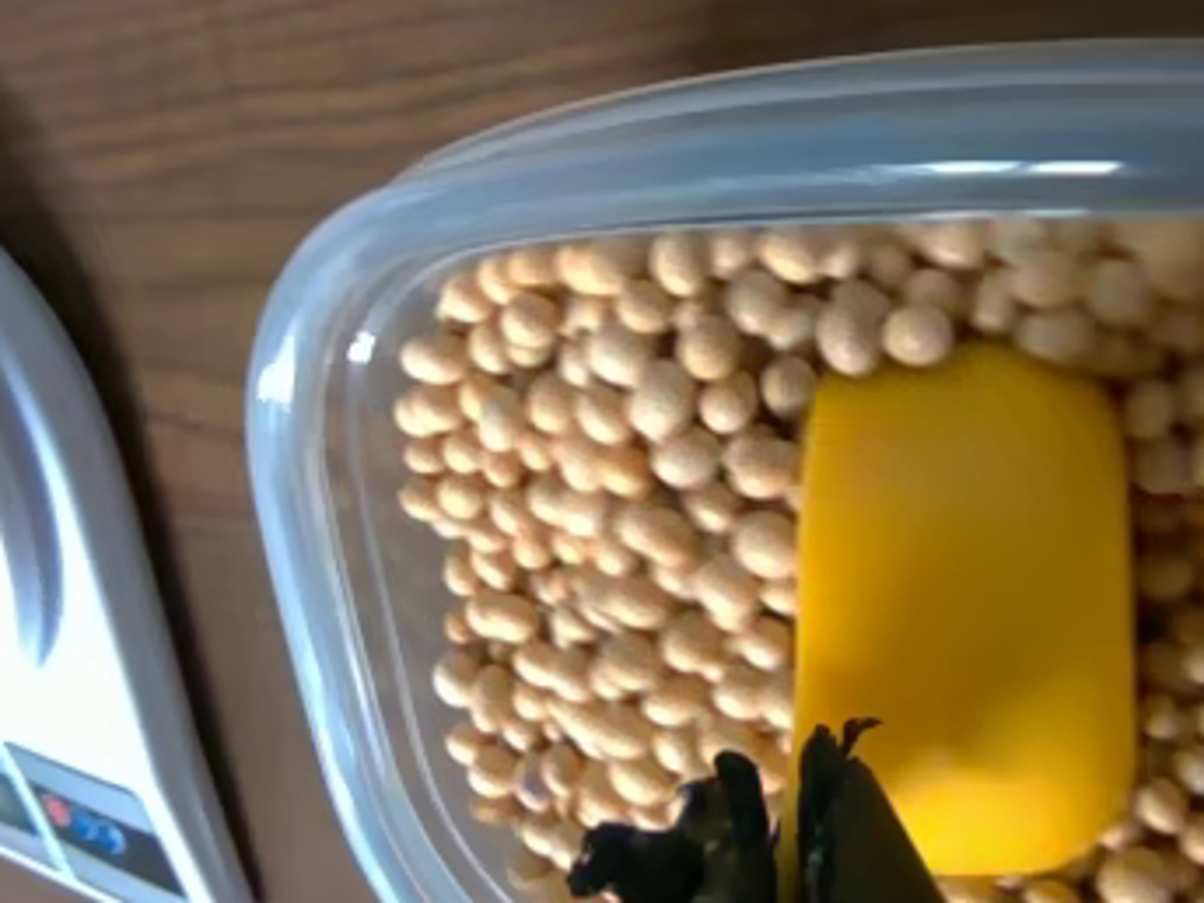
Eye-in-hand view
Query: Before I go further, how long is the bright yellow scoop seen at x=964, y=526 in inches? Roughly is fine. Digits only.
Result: 2
